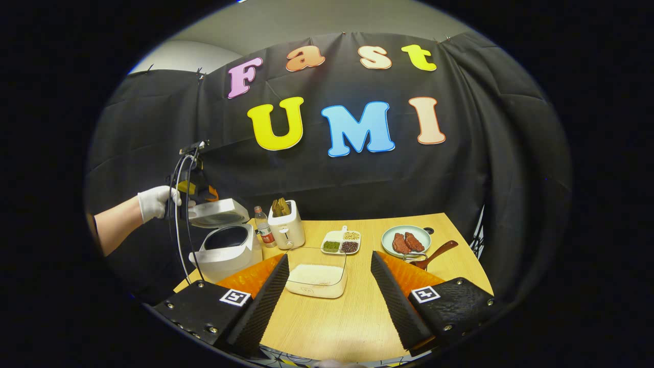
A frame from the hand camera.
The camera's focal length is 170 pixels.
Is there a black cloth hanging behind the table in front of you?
Yes, a black cloth hangs behind the table.

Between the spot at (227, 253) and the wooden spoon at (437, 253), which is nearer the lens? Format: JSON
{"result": "wooden spoon"}

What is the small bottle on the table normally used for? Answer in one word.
Storage

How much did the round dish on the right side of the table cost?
I can't tell what the dish cost from a photo.

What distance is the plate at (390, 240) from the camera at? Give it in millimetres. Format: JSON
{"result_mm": 601}

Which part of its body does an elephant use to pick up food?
Its trunk

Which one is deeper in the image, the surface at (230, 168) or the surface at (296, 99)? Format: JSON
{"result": "surface at (230, 168)"}

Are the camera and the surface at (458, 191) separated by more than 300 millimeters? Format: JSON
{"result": true}

